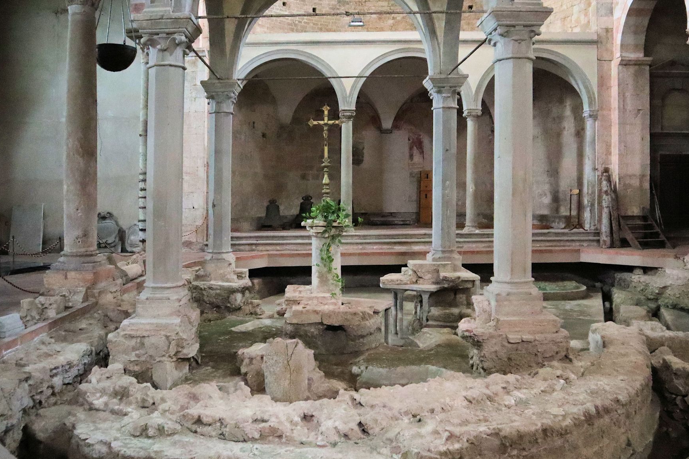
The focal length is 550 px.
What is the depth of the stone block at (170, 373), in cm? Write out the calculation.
Edges: (151, 371), (188, 371)
True span ~ 36.2 cm
Apparent span = 188 - 151 = 37 px
Depth = focal length * true span / apparent span = 550 * 36.2 / 37 = 538.1 cm
